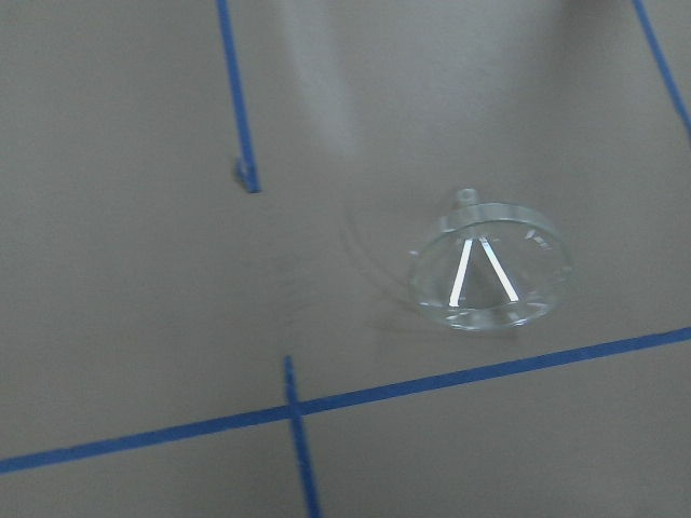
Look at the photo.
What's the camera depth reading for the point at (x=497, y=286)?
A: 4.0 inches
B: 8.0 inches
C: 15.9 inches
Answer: C
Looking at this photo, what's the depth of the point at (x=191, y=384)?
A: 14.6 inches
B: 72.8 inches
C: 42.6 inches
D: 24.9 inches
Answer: A
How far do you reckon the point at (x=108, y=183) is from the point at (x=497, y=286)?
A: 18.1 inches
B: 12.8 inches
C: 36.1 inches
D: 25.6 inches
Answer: B
